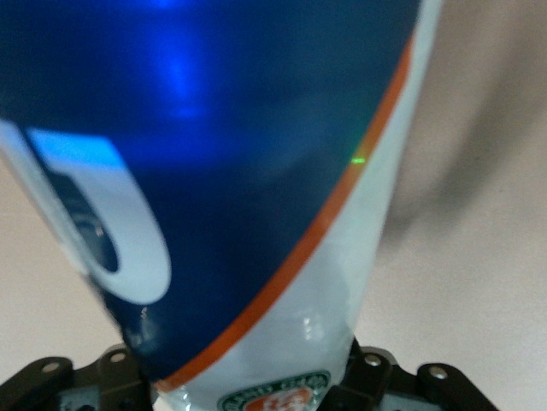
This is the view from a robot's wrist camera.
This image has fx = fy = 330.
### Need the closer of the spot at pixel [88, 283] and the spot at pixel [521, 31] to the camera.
the spot at pixel [521, 31]

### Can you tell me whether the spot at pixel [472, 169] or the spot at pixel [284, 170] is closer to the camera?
The spot at pixel [284, 170] is nearer the lens.

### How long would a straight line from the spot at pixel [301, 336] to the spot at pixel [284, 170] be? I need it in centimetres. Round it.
The distance is about 4 cm.

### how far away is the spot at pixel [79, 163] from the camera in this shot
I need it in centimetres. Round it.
Roughly 7 cm.

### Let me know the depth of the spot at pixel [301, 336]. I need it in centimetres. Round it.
I'd say 8 cm.

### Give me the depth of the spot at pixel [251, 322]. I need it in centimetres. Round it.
Looks like 8 cm.

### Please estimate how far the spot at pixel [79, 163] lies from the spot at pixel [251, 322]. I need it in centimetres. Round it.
Roughly 5 cm.

